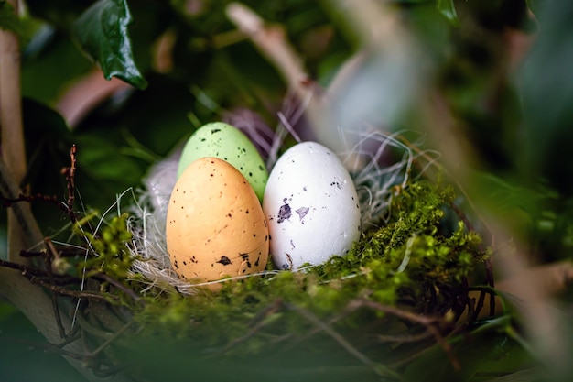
1. Wider than 0.05 m? I mean the egg at (310, 207).
(A) No
(B) Yes
A
2. How wide is the orange speckled egg at (215, 223) where the fingers would close on it? A rough figure will do.
0.03 m
3. teleop here, will the green speckled egg at (226, 151) fit between the pads at 0.05 m open?
(A) Yes
(B) No
A
4. how far apart the green speckled egg at (226, 151) and the orange speckled egg at (215, 223)
(A) 0.15 m
(B) 0.02 m
(C) 0.08 m
(D) 0.04 m
D
